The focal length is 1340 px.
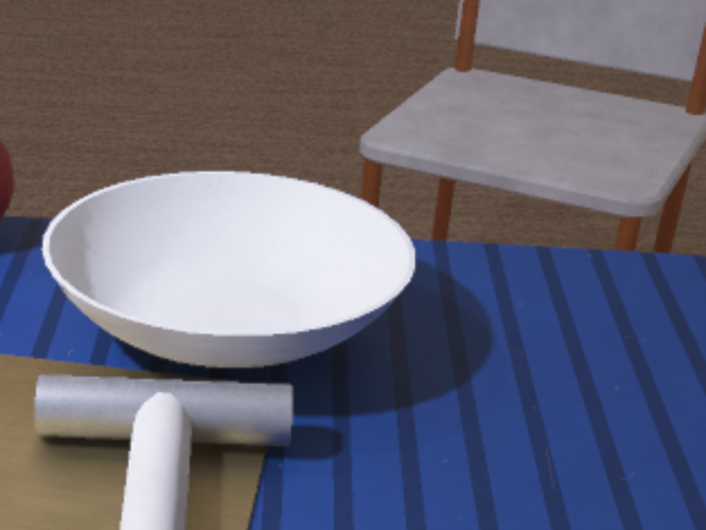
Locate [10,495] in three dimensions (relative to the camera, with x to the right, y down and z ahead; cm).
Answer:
(-14.0, 9.4, 53.4)

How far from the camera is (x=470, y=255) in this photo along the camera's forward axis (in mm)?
777

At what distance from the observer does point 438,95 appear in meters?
2.223

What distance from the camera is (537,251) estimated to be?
31.06 inches

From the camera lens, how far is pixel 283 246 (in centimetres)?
72.8

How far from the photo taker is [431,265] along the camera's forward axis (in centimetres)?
76.3

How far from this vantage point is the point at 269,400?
57.1 centimetres

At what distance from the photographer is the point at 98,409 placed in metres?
0.561

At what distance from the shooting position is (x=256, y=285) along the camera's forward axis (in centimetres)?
71.1

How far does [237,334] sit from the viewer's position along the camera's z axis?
0.580 metres
